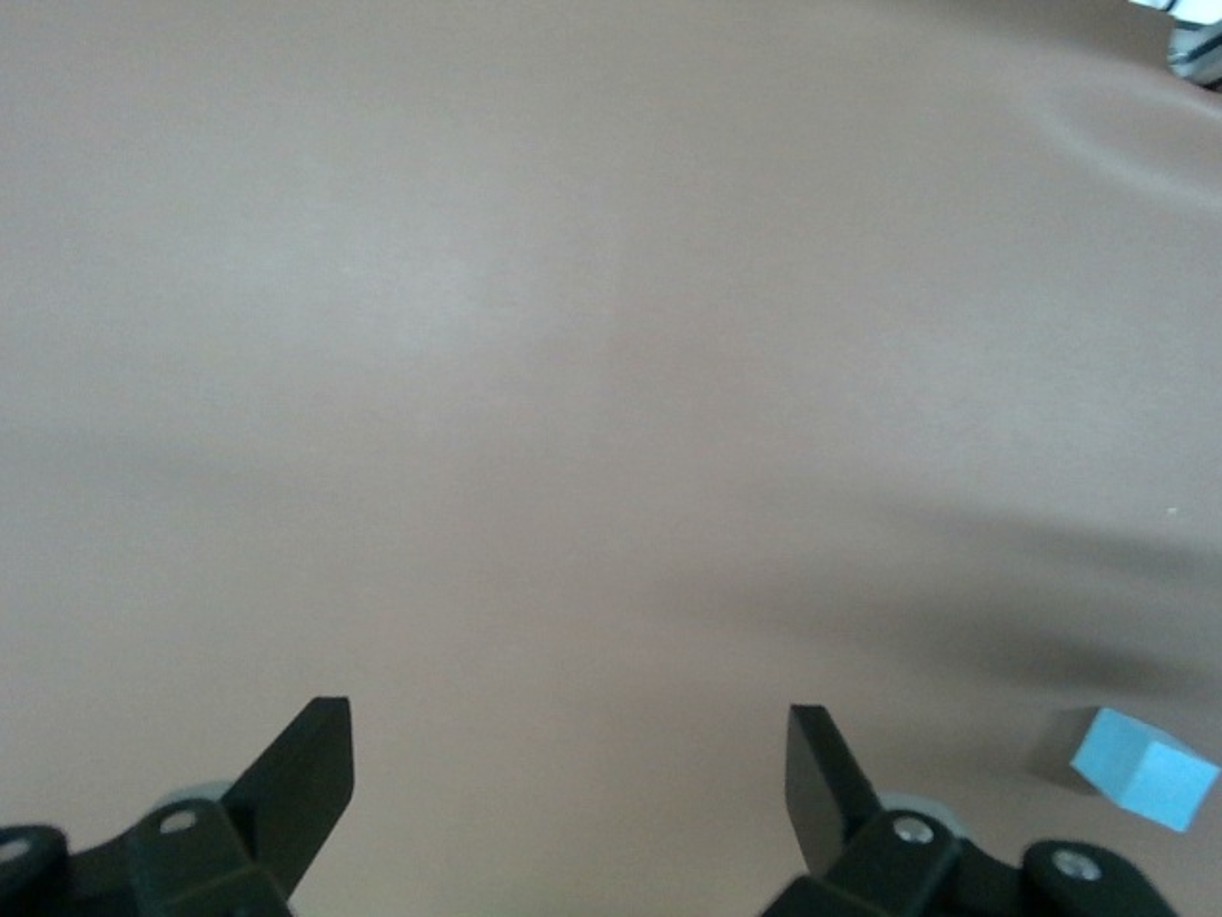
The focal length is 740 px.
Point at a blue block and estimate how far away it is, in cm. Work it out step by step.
Pixel: (1138, 765)
Opposite edges: (1125, 808), (1163, 731)
Size in pixels = √((1163 - 1125)² + (808 - 731)²) = 86 px
Physical size ≈ 6.6 cm
Distance from the camera = focal length × physical size / size in pixels = 740 × 6.6 / 86 = 56.8 cm
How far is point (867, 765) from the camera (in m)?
0.626
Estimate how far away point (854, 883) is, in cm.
9.1
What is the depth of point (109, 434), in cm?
62.2
